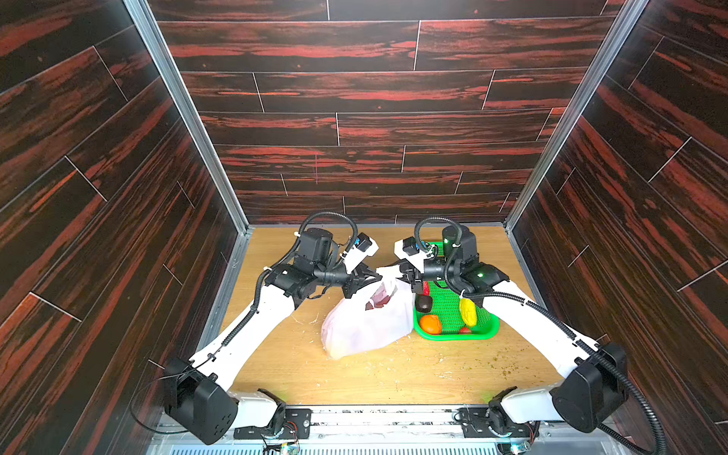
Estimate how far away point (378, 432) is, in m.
0.74
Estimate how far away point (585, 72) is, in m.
0.79
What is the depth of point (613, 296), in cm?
73.6
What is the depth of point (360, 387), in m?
0.81
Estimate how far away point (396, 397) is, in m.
0.80
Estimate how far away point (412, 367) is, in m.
0.86
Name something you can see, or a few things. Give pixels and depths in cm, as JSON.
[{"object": "dark purple fruit", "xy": [423, 304], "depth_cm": 92.6}, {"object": "metal base rail", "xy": [349, 430], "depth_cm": 75.5}, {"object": "orange fake fruit", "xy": [431, 324], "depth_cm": 86.7}]
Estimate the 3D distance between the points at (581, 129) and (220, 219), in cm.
128.5
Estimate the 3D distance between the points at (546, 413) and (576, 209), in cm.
63.1
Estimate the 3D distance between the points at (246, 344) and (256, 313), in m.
0.05
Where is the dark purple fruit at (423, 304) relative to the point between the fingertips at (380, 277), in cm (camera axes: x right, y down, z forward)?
15.7, 11.0, 22.4
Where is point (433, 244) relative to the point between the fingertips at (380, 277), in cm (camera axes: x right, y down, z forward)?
10.8, -8.0, -9.9
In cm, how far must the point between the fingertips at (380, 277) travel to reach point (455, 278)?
18.6
